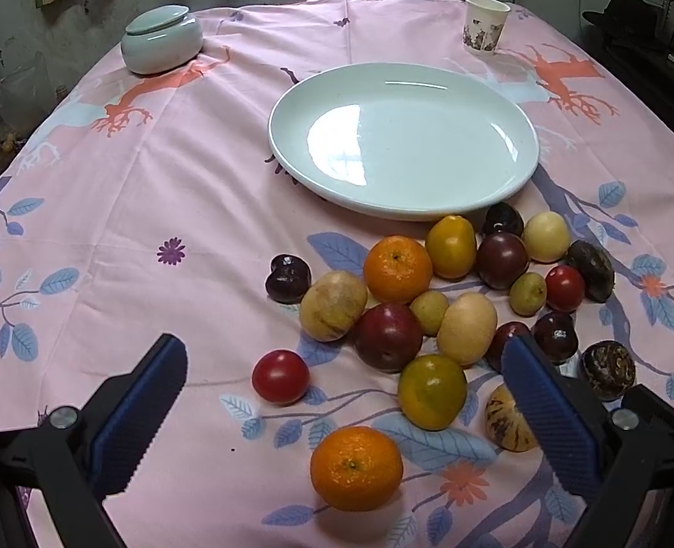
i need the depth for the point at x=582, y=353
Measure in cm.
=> About 22.9 centimetres.
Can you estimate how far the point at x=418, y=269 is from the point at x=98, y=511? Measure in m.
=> About 0.223 metres.
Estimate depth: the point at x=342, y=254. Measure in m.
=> About 0.290 metres.
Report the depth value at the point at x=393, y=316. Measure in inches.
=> About 8.6 inches.
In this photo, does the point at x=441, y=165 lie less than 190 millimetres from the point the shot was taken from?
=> Nope.
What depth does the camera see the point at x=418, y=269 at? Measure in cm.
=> About 24.6 centimetres.
